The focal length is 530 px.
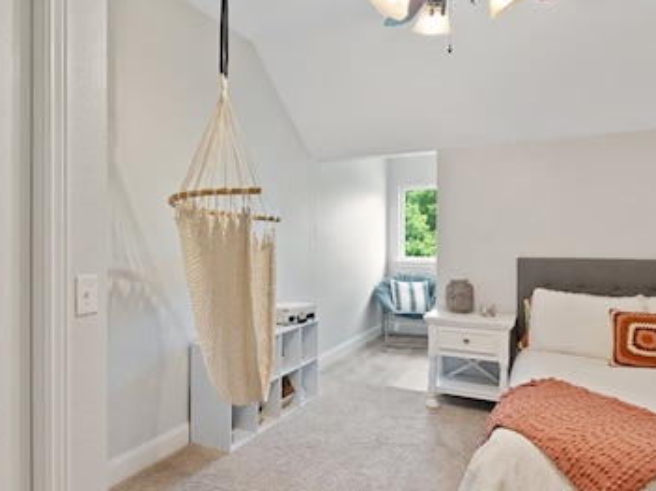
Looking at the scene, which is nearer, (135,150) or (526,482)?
(526,482)

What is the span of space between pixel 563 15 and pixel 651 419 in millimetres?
2075

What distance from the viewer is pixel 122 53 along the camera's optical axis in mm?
2517

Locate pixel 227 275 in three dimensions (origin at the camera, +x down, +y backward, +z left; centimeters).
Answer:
(13, -239, 47)

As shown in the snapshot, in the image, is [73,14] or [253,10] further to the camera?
[253,10]

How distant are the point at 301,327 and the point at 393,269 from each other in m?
2.98

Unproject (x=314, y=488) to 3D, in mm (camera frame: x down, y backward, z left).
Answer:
(1136, -2570, 74)

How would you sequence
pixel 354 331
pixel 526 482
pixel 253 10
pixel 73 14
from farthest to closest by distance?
pixel 354 331
pixel 253 10
pixel 526 482
pixel 73 14

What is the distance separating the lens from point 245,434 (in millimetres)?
3097

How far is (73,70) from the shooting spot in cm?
134

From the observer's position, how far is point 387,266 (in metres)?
6.43

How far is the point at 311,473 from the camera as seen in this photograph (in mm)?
2714

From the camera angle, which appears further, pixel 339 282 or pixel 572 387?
pixel 339 282

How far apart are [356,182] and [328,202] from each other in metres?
0.72

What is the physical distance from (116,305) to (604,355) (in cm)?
273

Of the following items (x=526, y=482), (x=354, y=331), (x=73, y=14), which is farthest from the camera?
(x=354, y=331)

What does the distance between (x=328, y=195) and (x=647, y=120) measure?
2.47 metres

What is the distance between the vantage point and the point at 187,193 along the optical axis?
2338mm

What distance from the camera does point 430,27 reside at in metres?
2.31

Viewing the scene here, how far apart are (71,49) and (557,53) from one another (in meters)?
2.86

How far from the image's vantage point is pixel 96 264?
144cm

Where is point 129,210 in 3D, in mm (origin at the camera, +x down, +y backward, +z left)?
(-182, -2605, 1013)

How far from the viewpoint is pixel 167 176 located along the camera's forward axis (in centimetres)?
287
